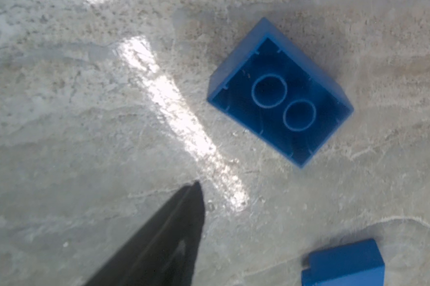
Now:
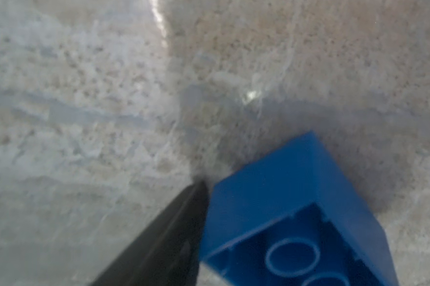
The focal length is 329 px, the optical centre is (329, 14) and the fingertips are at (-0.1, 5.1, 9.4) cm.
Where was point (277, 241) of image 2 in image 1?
[255, 79]
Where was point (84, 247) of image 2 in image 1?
[132, 163]
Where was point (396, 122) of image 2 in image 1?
[321, 2]
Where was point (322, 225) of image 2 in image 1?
[281, 59]
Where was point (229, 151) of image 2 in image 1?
[215, 54]
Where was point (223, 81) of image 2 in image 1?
[198, 0]
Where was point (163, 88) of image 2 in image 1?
[159, 16]
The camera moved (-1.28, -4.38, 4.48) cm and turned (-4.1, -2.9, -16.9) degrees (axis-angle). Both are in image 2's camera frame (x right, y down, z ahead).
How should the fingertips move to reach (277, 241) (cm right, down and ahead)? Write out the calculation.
Match in image 1: (255, 79)
Lens distortion: small
Without the rotation = (255, 79) rotated by (4.1, 2.9, 16.9) degrees = (261, 33)
Parallax in y = 33 - 241 = -208 px
Pixels from centre = 33 - 14 = 19 px
Depth = (focal length * move down - pixels from centre * move ahead) / parallax = (329 * (-4.38) - 19 * 4.48) / (-208) = (-1441.02 - 85.12) / (-208) = -1526.14 / (-208) = 7.3 cm
Right of the camera ~ -1.2 cm
Down from the camera ~ 4.8 cm
From the fingertips = (right, down, depth) - fingertips = (-1.2, 4.8, 7.3) - (-0.1, 5.1, 9.4) = (-1.1, -0.3, -2.1) cm
Between the fingers? maybe
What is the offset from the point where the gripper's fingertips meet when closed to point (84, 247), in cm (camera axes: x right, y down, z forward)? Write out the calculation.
Match in image 1: (132, 163)
Lens distortion: small
Without the rotation = (132, 163) rotated by (4.1, 2.9, 16.9) degrees = (129, 75)
Parallax in y = 75 - 247 = -172 px
Pixels from centre = 75 - 14 = 61 px
Depth = (focal length * move down - pixels from centre * move ahead) / parallax = (329 * (-4.38) - 61 * 4.48) / (-172) = (-1441.02 - 273.28) / (-172) = -1714.3 / (-172) = 10.0 cm
Right of the camera ~ -7.4 cm
Down from the camera ~ 6.6 cm
From the fingertips = (right, down, depth) - fingertips = (-7.4, 6.6, 10.0) - (-0.1, 5.1, 9.4) = (-7.3, 1.5, 0.6) cm
Between the fingers? no
